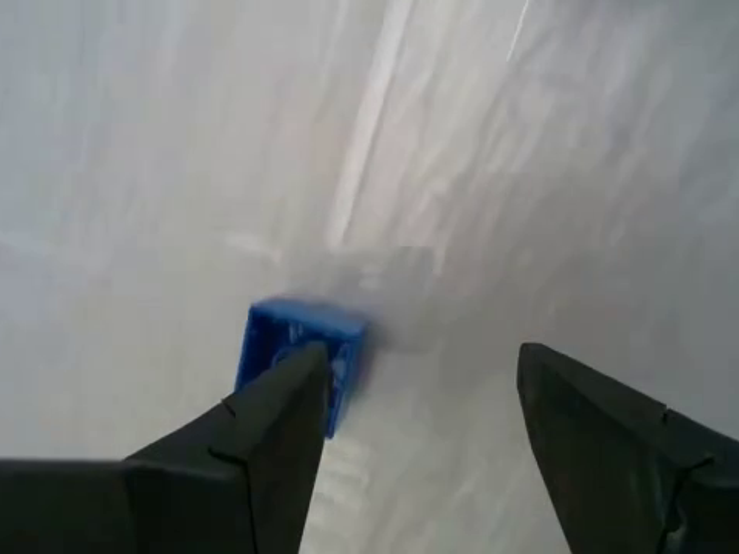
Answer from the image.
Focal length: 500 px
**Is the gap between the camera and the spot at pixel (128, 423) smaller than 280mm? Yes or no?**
yes

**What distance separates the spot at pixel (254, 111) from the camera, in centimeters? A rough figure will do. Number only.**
16

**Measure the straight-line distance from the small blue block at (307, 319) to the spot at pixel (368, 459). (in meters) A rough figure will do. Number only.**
0.05

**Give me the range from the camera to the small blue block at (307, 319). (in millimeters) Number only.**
143

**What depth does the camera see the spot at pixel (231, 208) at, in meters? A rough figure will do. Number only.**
0.16

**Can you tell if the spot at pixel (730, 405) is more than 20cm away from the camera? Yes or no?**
no

